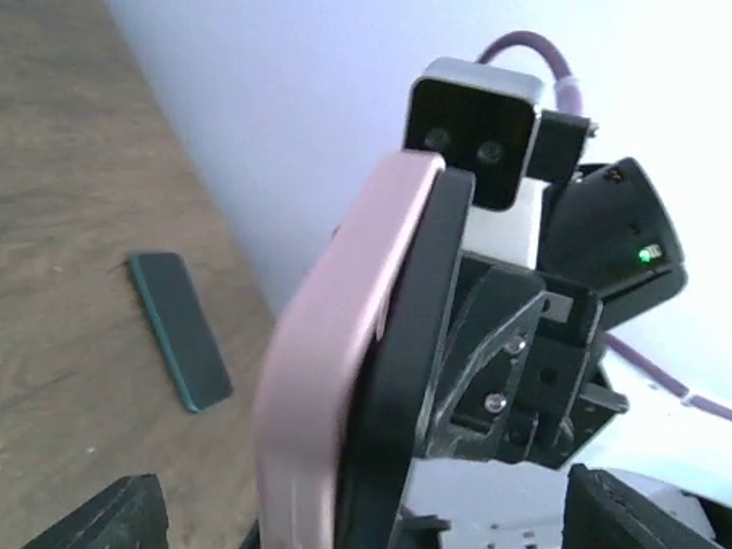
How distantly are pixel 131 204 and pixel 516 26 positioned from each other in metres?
0.443

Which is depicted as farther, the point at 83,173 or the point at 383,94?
the point at 383,94

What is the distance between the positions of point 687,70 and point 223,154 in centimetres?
52.8

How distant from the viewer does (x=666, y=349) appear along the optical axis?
731mm

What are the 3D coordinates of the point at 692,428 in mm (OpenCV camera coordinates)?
(190, 90, 367)

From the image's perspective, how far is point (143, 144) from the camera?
649 millimetres

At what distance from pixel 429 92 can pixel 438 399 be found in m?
0.101

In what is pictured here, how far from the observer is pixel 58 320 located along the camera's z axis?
17.55 inches

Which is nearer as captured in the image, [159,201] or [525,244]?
[525,244]

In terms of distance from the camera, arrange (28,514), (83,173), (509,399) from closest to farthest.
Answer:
(509,399) < (28,514) < (83,173)

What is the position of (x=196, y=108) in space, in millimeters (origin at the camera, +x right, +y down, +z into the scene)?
(-207, -202, 769)

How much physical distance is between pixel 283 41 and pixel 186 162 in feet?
0.591

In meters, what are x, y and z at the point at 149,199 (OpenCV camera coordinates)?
(-0.212, -0.074, 0.618)

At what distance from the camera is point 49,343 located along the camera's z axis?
0.430m

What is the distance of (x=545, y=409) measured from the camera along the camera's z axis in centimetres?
23.3

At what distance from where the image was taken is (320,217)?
2.526 ft

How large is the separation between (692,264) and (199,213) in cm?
54.9

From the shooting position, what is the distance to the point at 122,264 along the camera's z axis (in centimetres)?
53.7

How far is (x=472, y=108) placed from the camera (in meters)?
0.204

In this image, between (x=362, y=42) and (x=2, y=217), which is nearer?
(x=2, y=217)

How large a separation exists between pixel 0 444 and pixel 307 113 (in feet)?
1.643

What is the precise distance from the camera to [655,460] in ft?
1.228

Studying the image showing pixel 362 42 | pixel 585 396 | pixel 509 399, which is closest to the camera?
pixel 509 399
